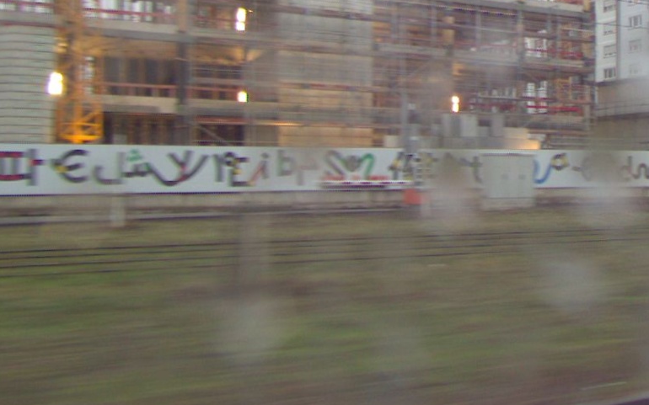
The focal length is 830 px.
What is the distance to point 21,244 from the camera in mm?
17275

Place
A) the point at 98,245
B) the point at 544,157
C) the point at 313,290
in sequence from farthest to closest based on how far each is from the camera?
the point at 544,157, the point at 98,245, the point at 313,290

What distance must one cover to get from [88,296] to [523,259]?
264 inches

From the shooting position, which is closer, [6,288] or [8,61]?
[6,288]

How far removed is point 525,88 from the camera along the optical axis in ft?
168

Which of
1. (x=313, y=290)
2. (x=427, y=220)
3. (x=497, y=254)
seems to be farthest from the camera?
(x=427, y=220)

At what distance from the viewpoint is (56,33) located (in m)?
40.8

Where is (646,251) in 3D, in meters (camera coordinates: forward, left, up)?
(13.76, -5.56, -0.84)

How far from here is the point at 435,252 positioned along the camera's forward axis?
14.8m

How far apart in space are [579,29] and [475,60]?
7.87m

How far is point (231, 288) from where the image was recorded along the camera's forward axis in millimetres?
9799

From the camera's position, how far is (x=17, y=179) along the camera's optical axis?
36610 millimetres

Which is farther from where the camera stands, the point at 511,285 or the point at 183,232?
the point at 183,232

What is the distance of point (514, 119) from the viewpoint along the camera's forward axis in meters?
45.2

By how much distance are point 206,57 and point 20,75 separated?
1848 cm

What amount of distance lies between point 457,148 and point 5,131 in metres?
20.9

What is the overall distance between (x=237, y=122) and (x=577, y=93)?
22.3m

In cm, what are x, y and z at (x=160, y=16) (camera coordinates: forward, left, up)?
(4510, 838, 939)

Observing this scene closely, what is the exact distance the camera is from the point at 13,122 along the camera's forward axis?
3721cm

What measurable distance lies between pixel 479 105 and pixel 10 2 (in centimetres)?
2661

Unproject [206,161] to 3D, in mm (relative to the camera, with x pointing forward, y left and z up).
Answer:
(39209, 5171, 1851)

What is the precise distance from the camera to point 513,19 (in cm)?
5295

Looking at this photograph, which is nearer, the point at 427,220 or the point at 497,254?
the point at 497,254
